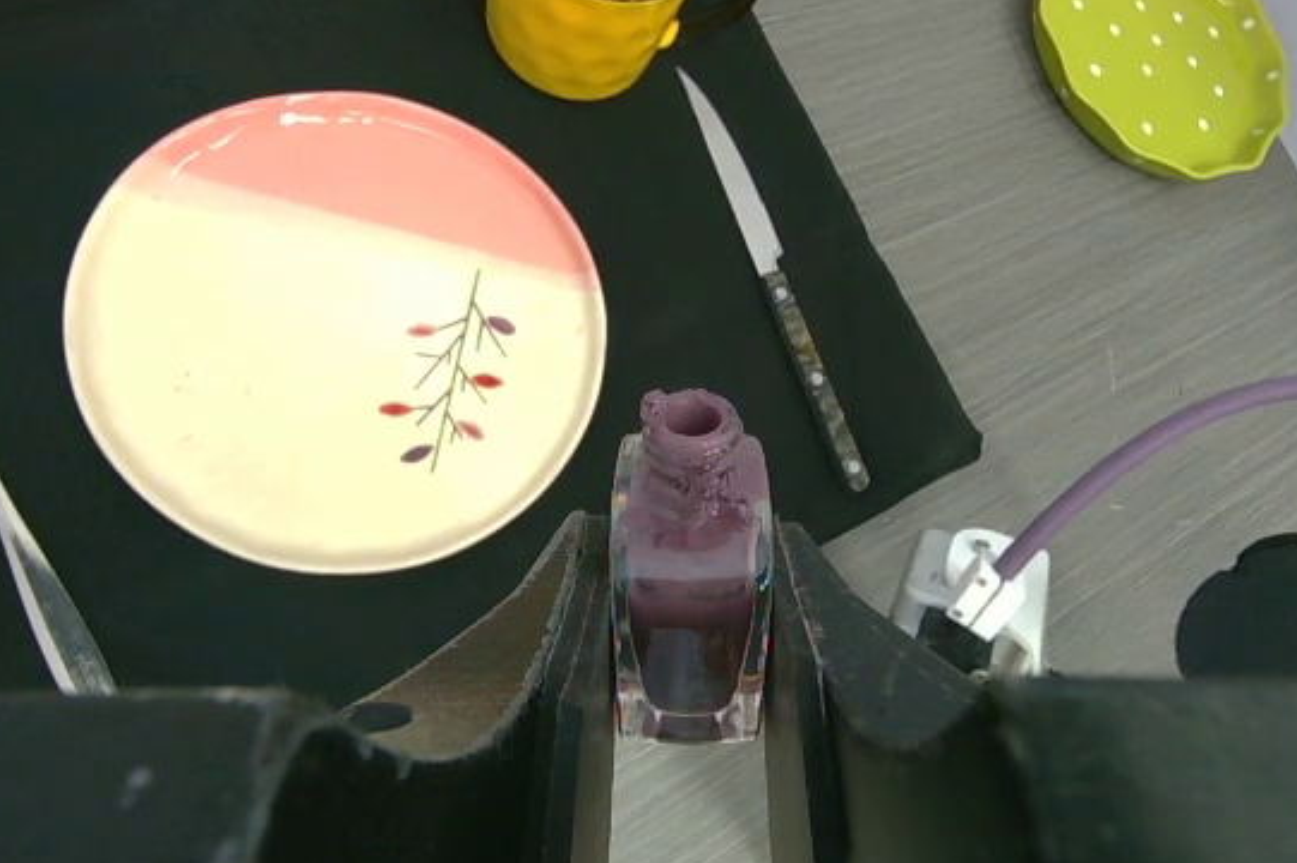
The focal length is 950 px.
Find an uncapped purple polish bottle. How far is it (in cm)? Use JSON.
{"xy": [691, 583], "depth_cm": 11.4}
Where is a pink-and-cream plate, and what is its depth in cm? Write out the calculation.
Pixel: (327, 317)
Edges: (63, 333), (605, 333)
Size in pixels = 605 − 63 = 542 px
Real size ≈ 21.0 cm
Distance = focal length × real size / size in pixels = 950 × 21.0 / 542 = 36.8 cm
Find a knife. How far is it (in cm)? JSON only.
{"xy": [780, 296], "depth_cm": 46.1}
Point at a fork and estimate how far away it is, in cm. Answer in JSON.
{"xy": [1, 511], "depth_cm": 33.6}
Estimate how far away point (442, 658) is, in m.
0.090
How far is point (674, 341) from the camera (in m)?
0.443
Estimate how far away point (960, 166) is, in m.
0.537
